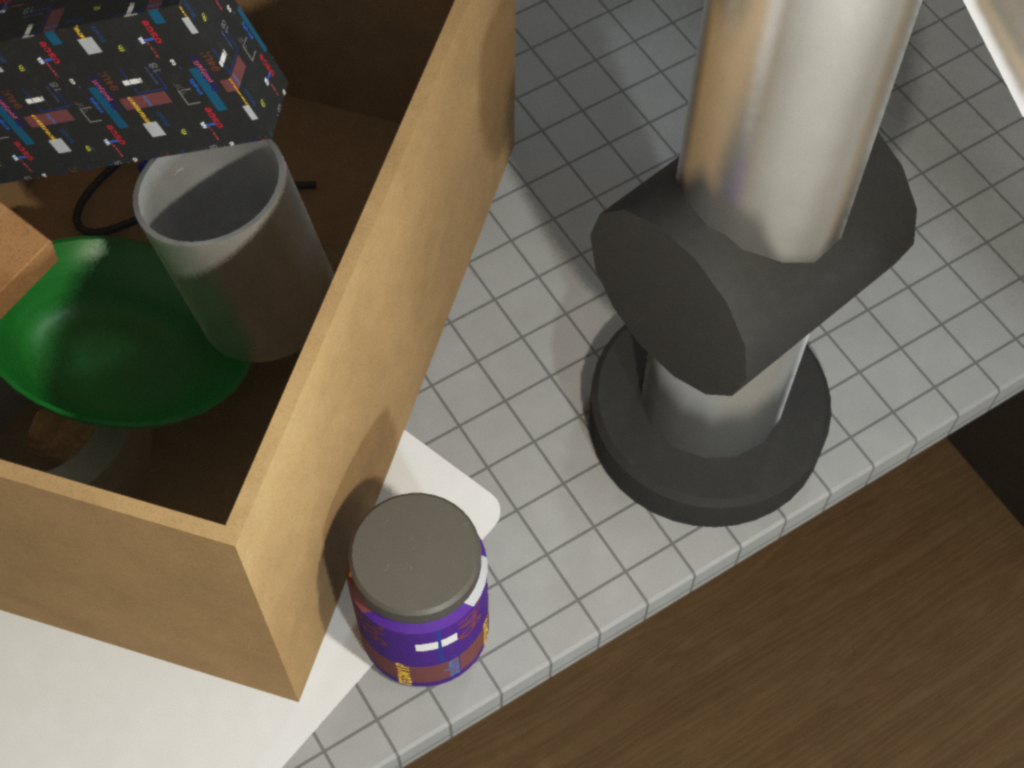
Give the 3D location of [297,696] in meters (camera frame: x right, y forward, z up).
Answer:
(-0.116, 0.803, -0.169)

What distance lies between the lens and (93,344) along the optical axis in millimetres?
852

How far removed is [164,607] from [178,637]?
0.046m

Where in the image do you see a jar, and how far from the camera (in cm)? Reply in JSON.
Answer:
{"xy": [419, 588], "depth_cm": 72.5}

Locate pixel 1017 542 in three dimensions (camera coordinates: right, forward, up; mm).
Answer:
(622, 1827, -195)

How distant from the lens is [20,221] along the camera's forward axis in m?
0.792

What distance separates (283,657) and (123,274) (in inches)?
10.64

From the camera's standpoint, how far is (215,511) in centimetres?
86.2

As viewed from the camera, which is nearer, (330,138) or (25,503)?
(25,503)

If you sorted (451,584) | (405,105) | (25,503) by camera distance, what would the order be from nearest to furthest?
(25,503) < (451,584) < (405,105)

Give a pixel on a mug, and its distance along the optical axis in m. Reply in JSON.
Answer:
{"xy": [247, 268], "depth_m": 0.774}

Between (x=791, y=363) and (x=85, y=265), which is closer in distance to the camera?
(x=791, y=363)

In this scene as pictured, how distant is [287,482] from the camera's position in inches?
26.40

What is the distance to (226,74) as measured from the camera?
0.729 metres

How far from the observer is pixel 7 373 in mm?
795

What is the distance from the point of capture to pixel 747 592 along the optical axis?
1.793 m

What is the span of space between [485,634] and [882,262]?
0.953 feet

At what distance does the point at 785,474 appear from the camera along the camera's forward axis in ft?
2.761

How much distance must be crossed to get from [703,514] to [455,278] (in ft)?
0.705
